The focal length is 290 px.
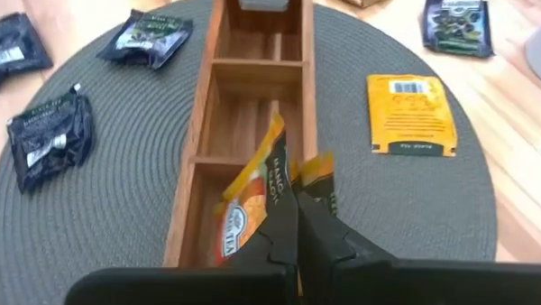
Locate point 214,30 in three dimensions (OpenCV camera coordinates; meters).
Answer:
(-0.042, -0.090, 0.217)

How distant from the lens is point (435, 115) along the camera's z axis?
23.6 centimetres

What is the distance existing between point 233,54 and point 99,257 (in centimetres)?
18.7

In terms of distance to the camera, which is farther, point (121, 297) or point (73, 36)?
point (73, 36)

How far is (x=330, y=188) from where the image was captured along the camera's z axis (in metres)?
0.143

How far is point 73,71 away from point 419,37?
0.329m

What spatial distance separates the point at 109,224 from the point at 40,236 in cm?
4.6

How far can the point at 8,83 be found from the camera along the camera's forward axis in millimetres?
252

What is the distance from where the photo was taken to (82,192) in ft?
0.678

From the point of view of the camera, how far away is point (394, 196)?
213 millimetres

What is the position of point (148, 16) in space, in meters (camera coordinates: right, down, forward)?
(-0.120, -0.133, 0.286)

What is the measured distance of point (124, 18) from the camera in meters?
0.293

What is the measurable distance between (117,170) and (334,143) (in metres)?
0.167

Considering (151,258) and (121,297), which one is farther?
(151,258)

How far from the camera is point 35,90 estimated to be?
0.820 ft

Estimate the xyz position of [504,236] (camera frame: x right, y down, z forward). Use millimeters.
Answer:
(163, 58, 202)

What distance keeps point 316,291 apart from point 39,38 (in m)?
0.334

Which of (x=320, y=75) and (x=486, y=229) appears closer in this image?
(x=486, y=229)

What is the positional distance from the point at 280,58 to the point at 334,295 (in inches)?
8.92

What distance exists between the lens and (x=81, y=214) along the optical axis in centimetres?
20.0

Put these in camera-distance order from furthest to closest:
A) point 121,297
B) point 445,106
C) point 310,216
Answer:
point 445,106 → point 310,216 → point 121,297

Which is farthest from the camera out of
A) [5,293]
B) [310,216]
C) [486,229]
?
[486,229]

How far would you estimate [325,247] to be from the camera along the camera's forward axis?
0.067 meters
